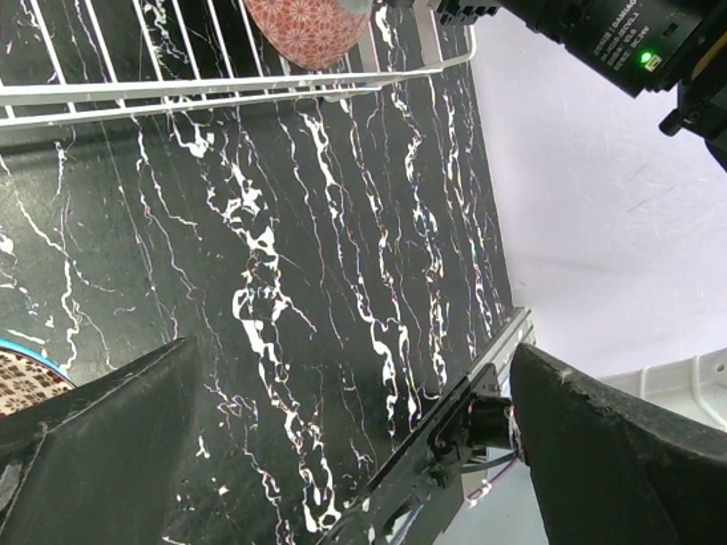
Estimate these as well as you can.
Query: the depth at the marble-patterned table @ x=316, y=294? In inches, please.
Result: Estimated at 17.0 in.
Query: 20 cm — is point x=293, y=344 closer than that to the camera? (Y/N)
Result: N.
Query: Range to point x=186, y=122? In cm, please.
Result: It's about 33.6 cm away.
